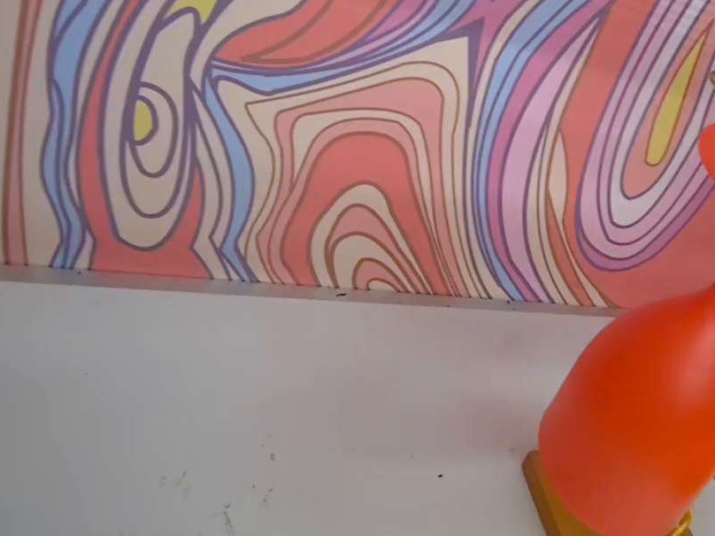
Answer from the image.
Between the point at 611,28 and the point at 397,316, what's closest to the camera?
The point at 611,28
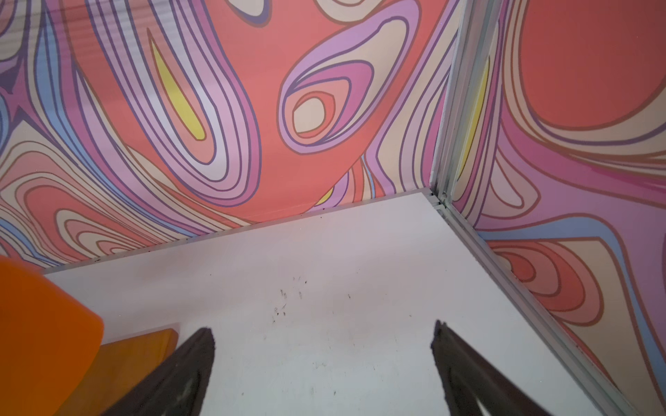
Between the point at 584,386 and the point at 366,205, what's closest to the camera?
The point at 584,386
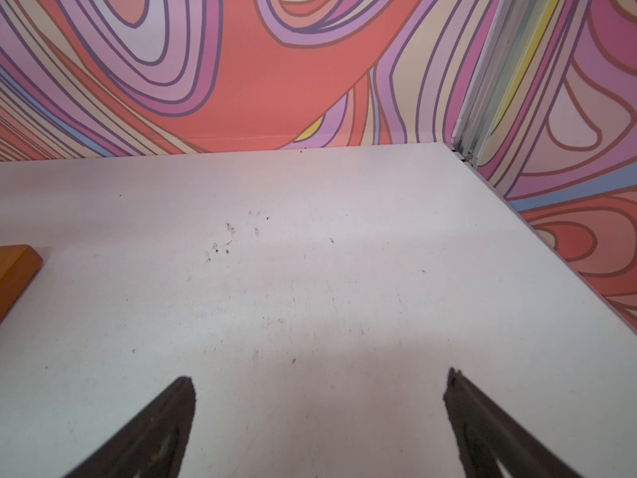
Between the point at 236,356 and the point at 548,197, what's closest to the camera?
The point at 236,356
